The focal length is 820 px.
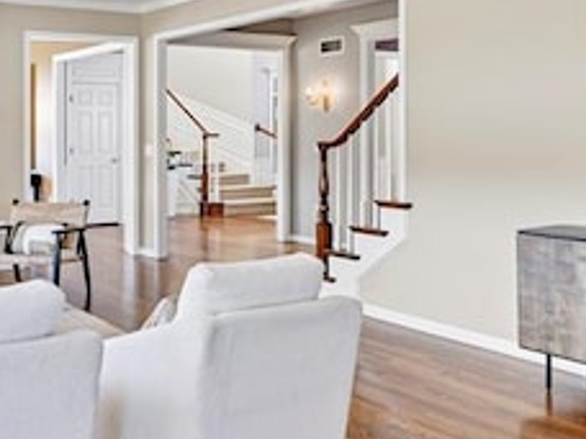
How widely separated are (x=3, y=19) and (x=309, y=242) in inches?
156

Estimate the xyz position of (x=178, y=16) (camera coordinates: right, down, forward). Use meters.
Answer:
(-1.10, -1.95, 7.67)

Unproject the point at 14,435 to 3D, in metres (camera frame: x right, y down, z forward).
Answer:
(-0.73, 0.57, 2.12)

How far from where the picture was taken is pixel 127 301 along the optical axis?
20.1ft

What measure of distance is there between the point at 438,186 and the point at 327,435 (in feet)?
8.82

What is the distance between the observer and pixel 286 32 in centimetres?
945

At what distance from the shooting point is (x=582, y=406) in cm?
428

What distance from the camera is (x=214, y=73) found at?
43.0 ft

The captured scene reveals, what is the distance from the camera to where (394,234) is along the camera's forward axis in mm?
5716

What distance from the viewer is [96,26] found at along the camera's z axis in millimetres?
7858

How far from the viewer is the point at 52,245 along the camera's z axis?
588 cm

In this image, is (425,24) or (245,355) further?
(425,24)

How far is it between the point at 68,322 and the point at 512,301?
2.60 metres

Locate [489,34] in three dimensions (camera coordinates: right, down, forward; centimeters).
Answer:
(112, -110, 503)

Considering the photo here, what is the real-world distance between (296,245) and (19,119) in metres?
3.27

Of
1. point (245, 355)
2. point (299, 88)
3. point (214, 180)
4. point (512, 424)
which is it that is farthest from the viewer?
point (214, 180)

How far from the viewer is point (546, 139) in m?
4.84

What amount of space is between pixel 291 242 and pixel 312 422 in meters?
6.22

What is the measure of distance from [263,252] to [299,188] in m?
1.27

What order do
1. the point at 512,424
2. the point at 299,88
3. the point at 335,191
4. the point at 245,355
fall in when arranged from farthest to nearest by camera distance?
the point at 299,88 > the point at 335,191 > the point at 512,424 > the point at 245,355

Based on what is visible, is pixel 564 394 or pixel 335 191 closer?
pixel 564 394

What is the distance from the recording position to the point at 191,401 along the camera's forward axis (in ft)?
8.47

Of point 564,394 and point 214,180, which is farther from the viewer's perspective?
point 214,180
